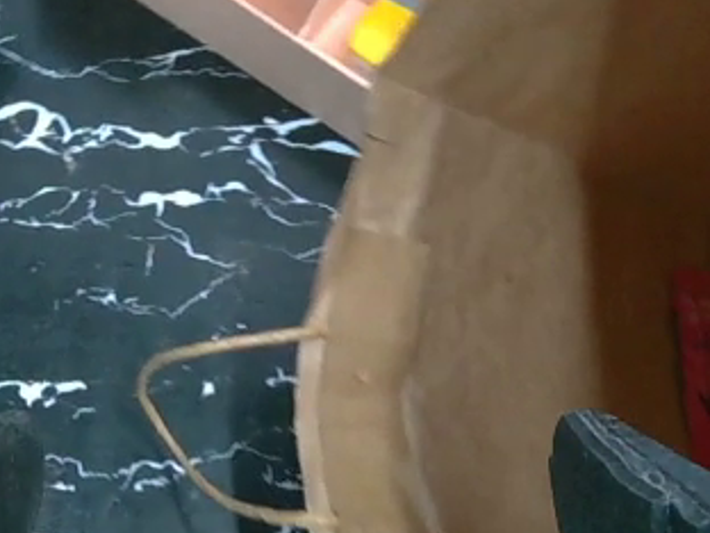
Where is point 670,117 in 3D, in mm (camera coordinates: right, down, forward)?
(137, -64, 395)

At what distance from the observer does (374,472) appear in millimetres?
319

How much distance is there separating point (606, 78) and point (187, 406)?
0.221 m

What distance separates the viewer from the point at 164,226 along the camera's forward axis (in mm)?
419

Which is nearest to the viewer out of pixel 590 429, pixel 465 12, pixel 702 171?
pixel 590 429

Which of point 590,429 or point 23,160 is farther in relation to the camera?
point 23,160

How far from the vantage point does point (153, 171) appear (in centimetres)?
43.1

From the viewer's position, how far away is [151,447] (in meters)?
0.370

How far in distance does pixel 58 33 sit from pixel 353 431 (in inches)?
10.45

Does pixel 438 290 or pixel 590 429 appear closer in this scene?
pixel 590 429

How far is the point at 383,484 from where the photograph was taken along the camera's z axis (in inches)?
12.52

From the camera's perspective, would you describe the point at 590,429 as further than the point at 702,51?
No

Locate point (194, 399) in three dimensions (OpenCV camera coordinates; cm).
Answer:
(-6.9, 5.8, 38.4)

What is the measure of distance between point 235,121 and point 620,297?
0.207m

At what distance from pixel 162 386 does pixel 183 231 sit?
0.077 m

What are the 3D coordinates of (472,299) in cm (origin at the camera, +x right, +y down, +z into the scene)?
(4.8, 1.4, 37.0)

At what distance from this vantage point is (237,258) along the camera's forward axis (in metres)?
0.421

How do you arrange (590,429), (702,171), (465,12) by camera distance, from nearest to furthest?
1. (590,429)
2. (465,12)
3. (702,171)

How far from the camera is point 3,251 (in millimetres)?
393

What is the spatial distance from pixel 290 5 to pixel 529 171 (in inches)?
5.92

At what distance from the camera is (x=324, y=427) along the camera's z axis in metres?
0.314

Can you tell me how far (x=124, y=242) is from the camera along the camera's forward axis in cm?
41.0

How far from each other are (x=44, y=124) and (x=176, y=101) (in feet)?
0.213
